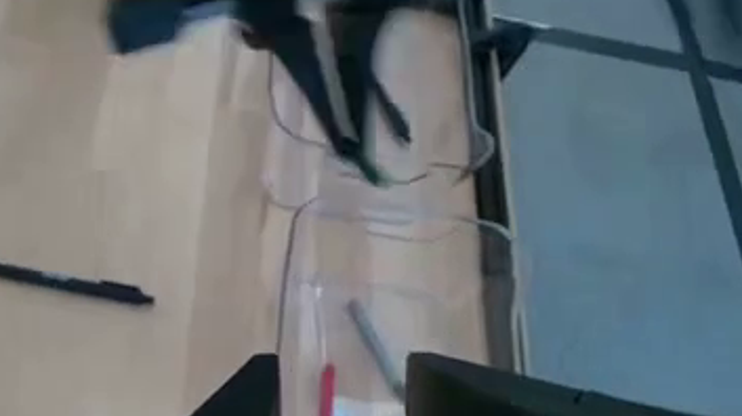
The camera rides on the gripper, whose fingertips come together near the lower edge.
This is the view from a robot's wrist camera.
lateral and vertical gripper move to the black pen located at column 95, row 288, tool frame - Left by 14.3 cm, down by 13.1 cm
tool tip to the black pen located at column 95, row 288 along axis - 37.3 cm
